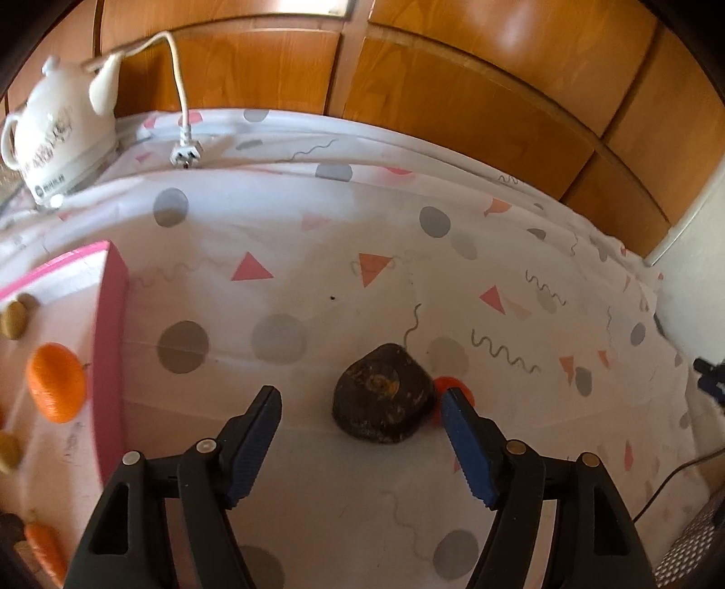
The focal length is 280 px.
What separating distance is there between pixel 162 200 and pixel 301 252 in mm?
123

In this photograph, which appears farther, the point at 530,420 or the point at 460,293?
the point at 460,293

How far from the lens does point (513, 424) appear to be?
154mm

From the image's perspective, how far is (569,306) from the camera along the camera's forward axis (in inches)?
9.53

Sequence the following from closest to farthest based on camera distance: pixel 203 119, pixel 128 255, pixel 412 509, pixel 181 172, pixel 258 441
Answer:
pixel 258 441, pixel 412 509, pixel 128 255, pixel 181 172, pixel 203 119

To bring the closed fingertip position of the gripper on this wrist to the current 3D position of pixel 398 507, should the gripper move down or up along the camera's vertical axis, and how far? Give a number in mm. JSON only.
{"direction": "down", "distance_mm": 60}

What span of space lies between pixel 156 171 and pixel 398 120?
290mm

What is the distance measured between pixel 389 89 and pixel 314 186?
18.7cm

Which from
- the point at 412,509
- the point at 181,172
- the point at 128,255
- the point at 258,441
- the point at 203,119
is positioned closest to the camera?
the point at 258,441

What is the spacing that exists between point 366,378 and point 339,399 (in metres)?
0.016

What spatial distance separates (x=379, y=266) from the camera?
19.8cm

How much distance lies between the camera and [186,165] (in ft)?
0.663

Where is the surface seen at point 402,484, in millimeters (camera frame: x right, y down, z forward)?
(21, 84, 121)

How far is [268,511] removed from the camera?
99 millimetres

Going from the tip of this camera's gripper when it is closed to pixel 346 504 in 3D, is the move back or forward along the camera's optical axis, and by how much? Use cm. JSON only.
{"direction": "back", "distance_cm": 2.1}

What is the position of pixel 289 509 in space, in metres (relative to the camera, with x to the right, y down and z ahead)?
(-0.032, 0.089, 0.102)

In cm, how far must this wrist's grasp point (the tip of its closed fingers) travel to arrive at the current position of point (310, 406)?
2.7

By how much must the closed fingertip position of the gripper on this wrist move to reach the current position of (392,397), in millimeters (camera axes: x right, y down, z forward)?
(15, 1, -11)

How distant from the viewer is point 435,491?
122 millimetres

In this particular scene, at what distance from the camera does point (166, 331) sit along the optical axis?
0.129 m

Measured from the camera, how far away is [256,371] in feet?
0.441

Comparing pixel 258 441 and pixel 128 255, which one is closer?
pixel 258 441

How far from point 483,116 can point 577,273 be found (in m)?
0.230

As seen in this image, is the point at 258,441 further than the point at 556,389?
No

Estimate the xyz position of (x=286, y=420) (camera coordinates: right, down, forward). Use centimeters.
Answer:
(-3.6, 5.1, 12.6)

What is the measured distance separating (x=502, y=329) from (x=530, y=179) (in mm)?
296

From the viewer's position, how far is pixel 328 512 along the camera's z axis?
0.347ft
